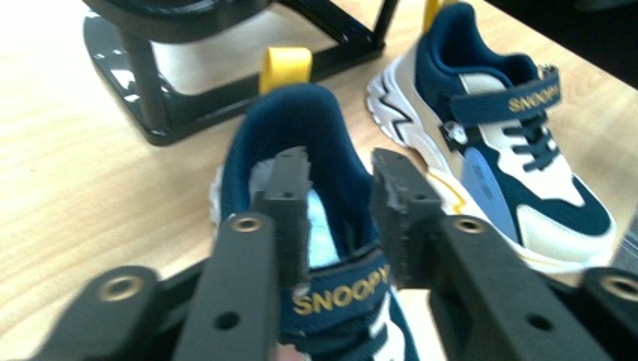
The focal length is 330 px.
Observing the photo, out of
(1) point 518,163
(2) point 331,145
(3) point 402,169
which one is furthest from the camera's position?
(1) point 518,163

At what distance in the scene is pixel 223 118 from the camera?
266mm

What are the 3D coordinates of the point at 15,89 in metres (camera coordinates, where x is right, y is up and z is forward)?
(-0.233, 0.070, 0.249)

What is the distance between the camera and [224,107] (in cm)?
26.5

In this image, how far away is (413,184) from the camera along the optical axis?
0.291 feet

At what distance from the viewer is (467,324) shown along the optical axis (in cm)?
6.6

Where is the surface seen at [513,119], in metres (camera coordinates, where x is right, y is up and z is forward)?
(0.126, 0.040, 0.210)

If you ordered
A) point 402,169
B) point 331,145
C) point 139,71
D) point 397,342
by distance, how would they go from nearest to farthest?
point 402,169 → point 397,342 → point 331,145 → point 139,71

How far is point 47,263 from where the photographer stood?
18.4cm

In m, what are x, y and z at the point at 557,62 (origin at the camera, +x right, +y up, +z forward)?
(0.326, 0.162, 0.443)

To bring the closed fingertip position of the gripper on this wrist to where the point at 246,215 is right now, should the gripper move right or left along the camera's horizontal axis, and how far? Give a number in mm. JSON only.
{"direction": "left", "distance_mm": 22}

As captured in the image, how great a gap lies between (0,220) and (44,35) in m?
0.189

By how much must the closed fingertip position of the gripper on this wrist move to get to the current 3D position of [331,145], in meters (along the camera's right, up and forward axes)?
(0.002, 0.013, 0.059)

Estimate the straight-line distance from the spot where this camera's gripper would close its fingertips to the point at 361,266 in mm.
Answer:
37

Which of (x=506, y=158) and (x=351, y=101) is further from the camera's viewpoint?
(x=351, y=101)

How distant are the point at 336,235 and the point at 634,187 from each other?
1.101 ft

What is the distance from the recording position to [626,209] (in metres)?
0.299

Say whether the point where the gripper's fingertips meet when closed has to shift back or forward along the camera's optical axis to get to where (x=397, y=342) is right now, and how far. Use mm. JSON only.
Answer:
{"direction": "forward", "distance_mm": 33}

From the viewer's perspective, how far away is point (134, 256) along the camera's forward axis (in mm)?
195

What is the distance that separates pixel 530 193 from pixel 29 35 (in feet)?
1.389

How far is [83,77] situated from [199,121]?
11.2cm

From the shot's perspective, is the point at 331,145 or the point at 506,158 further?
the point at 506,158

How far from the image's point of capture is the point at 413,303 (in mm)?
210

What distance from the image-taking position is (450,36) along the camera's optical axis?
0.246 meters

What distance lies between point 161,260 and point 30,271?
67 millimetres

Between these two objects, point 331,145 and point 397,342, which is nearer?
point 397,342

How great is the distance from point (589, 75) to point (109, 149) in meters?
0.567
